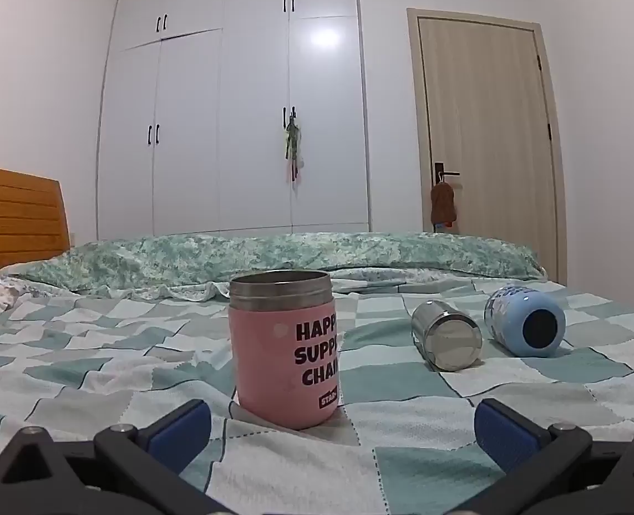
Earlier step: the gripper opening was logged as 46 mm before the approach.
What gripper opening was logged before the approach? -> The logged gripper opening was 46 mm.
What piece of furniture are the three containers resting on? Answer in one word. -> Bed
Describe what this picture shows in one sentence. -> A gripper reaches over a checked bedspread towards a pink cup with a metal rim, with two other containers lying on their sides and a white wardrobe and a wooden door in the background.
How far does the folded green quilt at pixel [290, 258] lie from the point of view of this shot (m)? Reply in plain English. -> The folded green quilt at pixel [290, 258] lies at roughly 1.184 m from the camera.
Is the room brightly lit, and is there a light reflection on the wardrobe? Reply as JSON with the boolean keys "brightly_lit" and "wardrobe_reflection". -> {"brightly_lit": true, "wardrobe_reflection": true}
